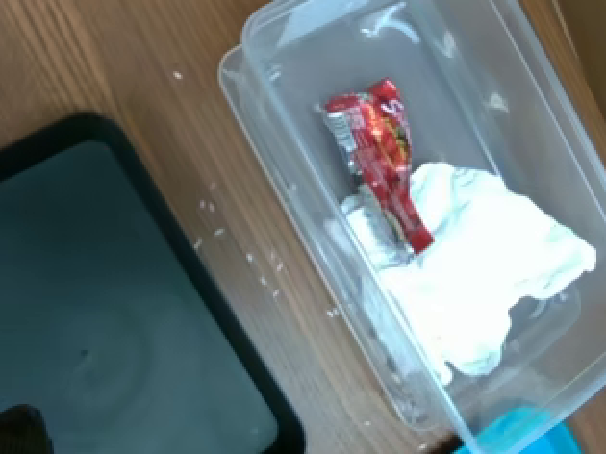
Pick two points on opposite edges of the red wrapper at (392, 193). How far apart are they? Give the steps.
Actual span ≈ 12.4 cm
Edge pixels: (358, 93), (412, 249)
Span in the image = √((412 - 358)² + (249 - 93)²) = 165 px
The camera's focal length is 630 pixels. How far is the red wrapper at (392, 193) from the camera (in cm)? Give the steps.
Depth = focal length · actual span / span in the image = 630 · 12.4 / 165 = 47.3 cm
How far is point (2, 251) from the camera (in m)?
0.40
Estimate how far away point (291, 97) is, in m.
0.47
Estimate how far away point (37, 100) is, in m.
0.41
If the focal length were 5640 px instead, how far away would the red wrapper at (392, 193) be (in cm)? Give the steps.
Depth = focal length · actual span / span in the image = 5640 · 12.4 / 165 = 423.9 cm
